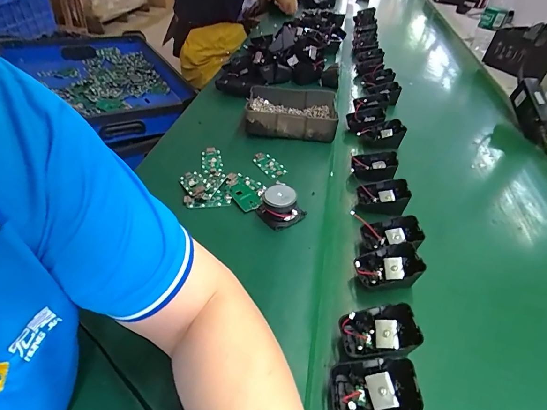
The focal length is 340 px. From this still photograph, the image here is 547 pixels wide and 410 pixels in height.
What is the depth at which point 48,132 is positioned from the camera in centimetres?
19.6

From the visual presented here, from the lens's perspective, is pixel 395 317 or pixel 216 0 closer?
pixel 395 317

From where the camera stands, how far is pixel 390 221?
0.43 m

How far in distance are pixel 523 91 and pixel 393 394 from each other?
0.69 m

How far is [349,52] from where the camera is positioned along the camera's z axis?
1024mm

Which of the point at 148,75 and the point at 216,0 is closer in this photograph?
the point at 148,75

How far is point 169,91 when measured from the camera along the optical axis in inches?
43.54

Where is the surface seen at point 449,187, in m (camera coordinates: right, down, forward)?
(0.506, -0.051, 0.972)

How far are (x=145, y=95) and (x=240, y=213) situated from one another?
0.82m

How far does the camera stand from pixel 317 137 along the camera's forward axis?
1.942 ft

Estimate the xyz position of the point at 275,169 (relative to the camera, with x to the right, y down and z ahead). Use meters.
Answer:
(0.004, -0.055, 0.536)

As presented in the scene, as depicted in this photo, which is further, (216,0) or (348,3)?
(348,3)

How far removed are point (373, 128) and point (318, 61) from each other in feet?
1.01

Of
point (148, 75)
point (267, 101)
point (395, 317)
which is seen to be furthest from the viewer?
point (148, 75)

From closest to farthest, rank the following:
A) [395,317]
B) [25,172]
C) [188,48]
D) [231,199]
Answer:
[25,172] < [395,317] < [231,199] < [188,48]

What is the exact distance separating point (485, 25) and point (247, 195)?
1.05m

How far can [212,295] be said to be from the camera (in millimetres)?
266

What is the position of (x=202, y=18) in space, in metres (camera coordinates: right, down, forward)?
(-0.278, -0.733, 1.359)

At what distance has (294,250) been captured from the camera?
0.43m

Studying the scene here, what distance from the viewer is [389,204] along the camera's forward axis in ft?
1.50

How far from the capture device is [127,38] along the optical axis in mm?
1250

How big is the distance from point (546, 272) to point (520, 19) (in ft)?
3.76

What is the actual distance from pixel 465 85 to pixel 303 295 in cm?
93.9
